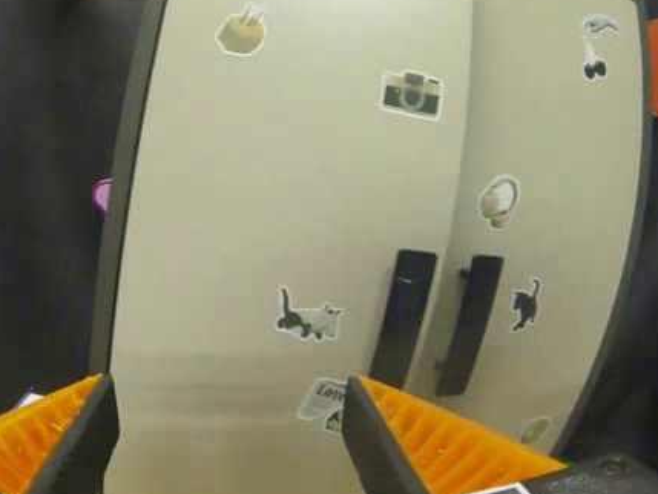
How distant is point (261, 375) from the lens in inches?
14.99

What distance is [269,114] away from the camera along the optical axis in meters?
0.346

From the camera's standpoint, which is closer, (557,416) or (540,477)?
(540,477)

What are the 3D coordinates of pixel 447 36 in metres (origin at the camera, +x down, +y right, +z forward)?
(-0.191, 0.105, 0.365)

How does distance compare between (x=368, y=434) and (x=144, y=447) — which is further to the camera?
(x=144, y=447)

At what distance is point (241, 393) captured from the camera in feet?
1.248

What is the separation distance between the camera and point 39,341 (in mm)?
681

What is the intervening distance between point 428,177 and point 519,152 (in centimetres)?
9.2

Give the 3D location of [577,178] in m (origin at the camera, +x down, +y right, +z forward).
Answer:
(-0.061, 0.237, 0.418)

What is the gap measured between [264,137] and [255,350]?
18.7 cm

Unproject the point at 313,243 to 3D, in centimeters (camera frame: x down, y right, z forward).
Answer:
(-0.3, -1.1, 37.0)

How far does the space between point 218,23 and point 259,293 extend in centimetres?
23.6

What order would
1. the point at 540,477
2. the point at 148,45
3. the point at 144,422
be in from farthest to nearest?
1. the point at 144,422
2. the point at 148,45
3. the point at 540,477

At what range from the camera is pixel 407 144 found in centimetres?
37.4

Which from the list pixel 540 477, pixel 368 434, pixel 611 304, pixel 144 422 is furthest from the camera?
pixel 611 304

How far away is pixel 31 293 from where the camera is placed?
661 mm

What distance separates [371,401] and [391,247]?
0.820 ft

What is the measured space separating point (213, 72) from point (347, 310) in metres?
0.231

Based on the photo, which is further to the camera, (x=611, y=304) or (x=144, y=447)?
(x=611, y=304)

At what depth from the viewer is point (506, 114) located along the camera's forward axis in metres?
0.390

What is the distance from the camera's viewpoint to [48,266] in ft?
2.172

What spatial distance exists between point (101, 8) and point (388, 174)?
0.537 m

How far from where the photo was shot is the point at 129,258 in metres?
0.342
